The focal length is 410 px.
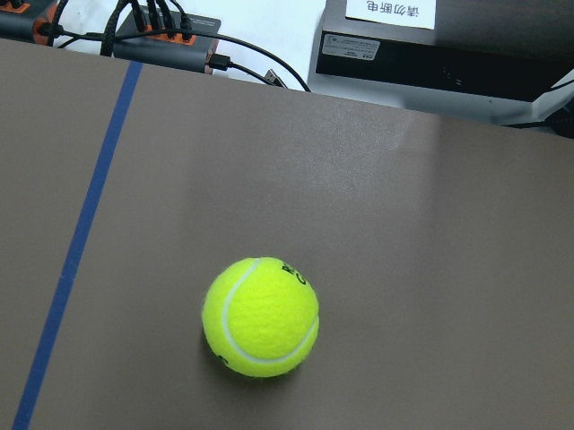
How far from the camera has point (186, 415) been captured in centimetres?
26.5

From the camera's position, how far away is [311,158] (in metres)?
0.304

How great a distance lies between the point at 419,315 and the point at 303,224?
0.328ft

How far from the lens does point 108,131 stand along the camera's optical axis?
1.005 feet

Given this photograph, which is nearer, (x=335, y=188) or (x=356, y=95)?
(x=335, y=188)

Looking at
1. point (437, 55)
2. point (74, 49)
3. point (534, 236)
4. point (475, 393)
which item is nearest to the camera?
point (475, 393)

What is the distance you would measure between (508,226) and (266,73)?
0.874ft

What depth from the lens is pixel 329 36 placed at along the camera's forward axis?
0.375 m

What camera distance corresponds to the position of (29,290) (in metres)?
0.280

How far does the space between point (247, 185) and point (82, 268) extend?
12.7 cm

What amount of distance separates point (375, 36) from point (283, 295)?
26.2cm

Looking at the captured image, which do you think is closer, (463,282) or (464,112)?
(463,282)

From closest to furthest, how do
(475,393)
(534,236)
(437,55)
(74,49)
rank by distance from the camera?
(475,393) → (534,236) → (437,55) → (74,49)

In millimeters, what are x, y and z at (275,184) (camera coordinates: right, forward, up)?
(-8, 299, 21)

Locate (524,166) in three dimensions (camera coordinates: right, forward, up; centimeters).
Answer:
(17.5, 30.4, 3.5)

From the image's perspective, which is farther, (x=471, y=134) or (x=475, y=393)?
(x=471, y=134)

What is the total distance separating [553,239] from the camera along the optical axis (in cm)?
29.3

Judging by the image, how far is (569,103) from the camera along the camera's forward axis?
0.383 meters

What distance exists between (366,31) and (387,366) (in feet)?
0.922

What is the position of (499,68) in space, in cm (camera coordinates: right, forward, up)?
(19.7, 38.4, 13.5)

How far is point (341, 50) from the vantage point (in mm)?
391

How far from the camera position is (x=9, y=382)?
0.267m

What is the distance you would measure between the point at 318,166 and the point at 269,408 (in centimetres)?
16.8
